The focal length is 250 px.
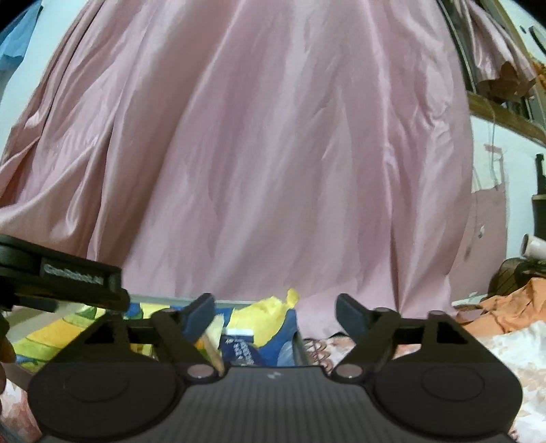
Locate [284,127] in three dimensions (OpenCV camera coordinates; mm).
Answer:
(15, -181, 396)

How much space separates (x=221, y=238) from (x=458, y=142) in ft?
1.655

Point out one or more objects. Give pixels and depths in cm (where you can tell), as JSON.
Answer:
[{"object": "pink satin curtain", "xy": [273, 153], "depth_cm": 40.3}, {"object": "yellow packet", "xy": [269, 310], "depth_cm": 33.6}, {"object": "dark blue packet", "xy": [242, 347]}]

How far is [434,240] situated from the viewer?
425mm

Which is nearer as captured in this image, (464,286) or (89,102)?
(89,102)

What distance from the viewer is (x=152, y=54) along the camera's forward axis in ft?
1.110

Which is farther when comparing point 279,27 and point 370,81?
point 370,81

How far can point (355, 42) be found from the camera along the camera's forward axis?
1.324ft

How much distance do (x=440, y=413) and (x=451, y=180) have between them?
1.654ft

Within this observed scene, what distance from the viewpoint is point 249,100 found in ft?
1.336

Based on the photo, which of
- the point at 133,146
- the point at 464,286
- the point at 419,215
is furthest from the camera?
the point at 464,286

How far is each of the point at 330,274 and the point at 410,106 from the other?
1.333ft

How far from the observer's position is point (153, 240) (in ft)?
1.473

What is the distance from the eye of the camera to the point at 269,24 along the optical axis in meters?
0.383

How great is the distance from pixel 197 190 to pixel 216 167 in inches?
2.22

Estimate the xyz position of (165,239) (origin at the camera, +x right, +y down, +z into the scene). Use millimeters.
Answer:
(-210, 7, 448)

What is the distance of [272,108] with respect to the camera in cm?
39.5

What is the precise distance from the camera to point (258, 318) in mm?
331
